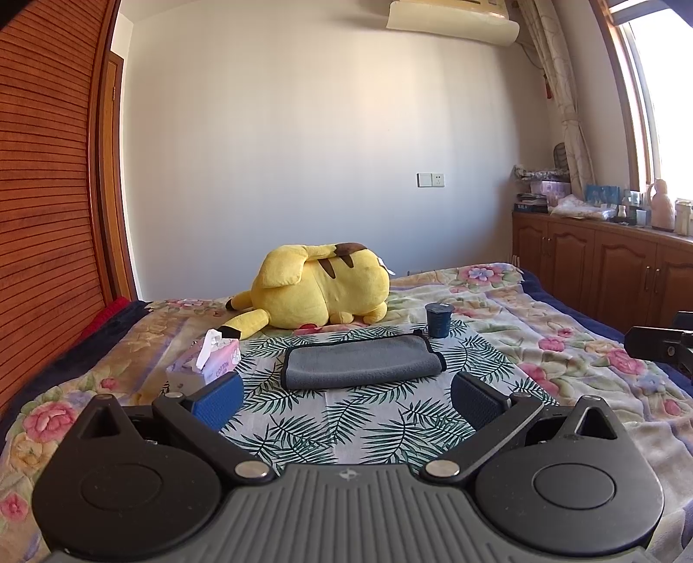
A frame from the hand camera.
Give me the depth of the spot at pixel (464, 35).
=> 1437 millimeters
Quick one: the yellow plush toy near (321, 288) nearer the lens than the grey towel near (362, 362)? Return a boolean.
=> false
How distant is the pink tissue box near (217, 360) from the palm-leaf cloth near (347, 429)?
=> 272 millimeters
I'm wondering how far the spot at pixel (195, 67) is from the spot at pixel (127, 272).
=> 1338 millimeters
